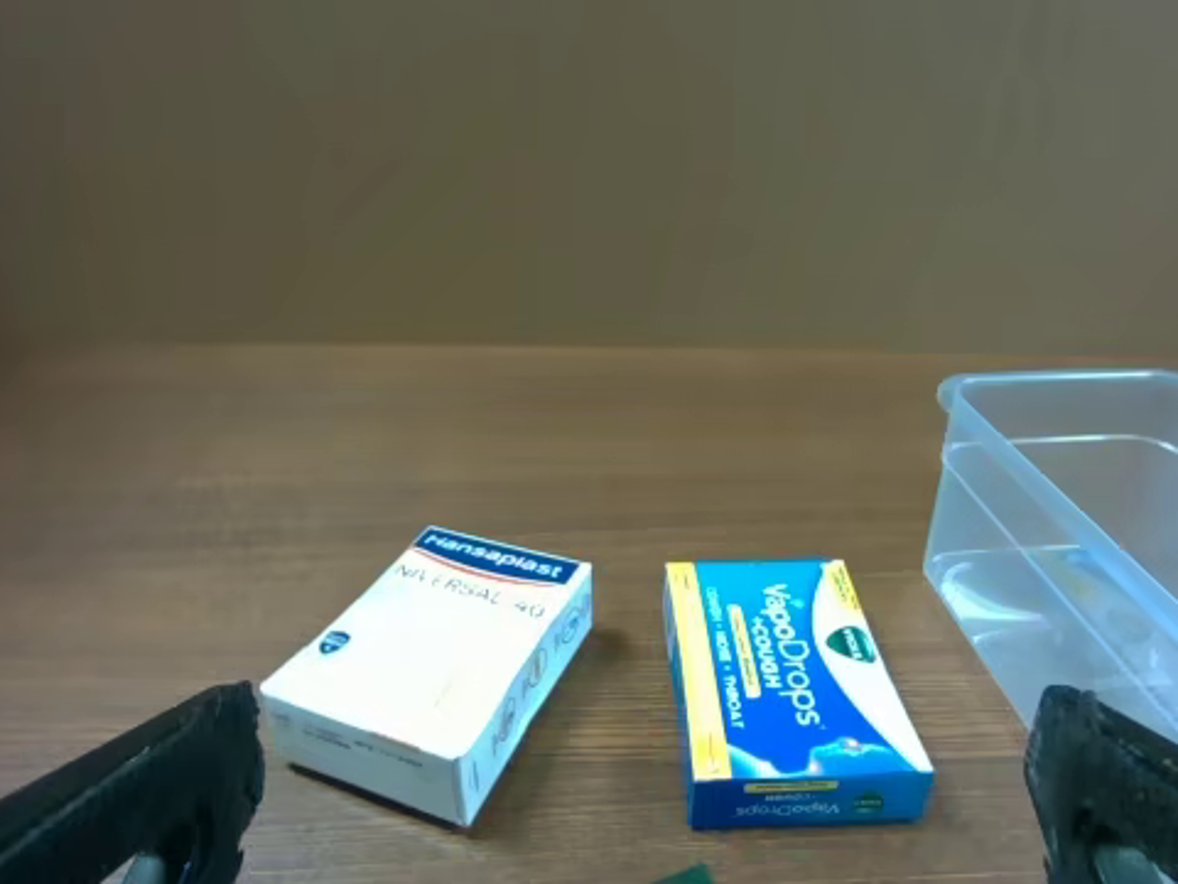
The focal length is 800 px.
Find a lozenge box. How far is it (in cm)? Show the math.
Location: (803, 745)
Opposite edges: (677, 695), (893, 690)
Size in the image = √((893 - 677)² + (695 - 690)²) = 216 px
Physical size ≈ 7.9 cm
Depth = focal length · physical size / size in the image = 800 · 7.9 / 216 = 29.3 cm
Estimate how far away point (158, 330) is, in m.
0.604
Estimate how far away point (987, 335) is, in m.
0.624
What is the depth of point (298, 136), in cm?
53.2
